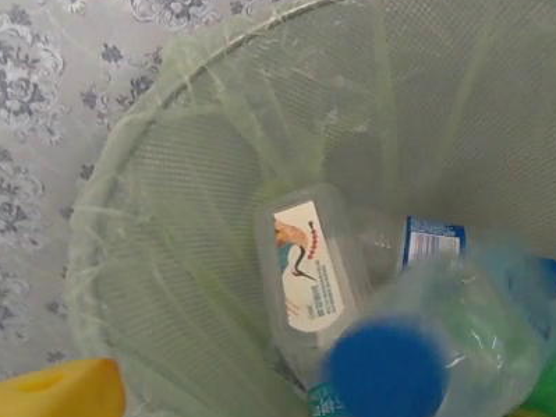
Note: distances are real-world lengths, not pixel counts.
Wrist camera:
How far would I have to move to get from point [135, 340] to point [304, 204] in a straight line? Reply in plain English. Between point [135, 340] and point [304, 204], the distance is 0.143 m.
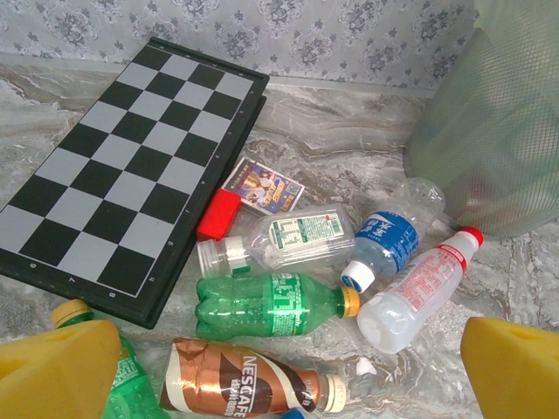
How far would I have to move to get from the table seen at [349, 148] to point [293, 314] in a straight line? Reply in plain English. Between the table seen at [349, 148] and point [293, 314], the distance is 0.275 m.
